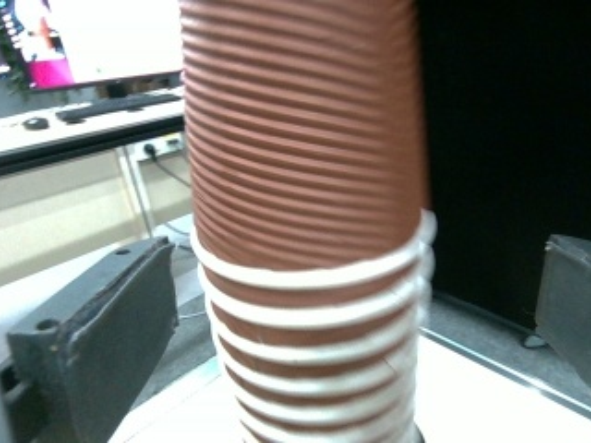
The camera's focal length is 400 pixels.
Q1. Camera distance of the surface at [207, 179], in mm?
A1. Its depth is about 119mm.

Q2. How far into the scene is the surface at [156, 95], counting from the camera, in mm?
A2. Roughly 1718mm.

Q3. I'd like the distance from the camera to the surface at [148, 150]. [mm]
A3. Its depth is about 1445mm.

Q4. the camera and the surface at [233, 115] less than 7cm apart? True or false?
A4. false

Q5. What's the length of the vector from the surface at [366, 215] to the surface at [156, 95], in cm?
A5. roughly 179.4cm

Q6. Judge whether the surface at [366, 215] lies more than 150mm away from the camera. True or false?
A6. false

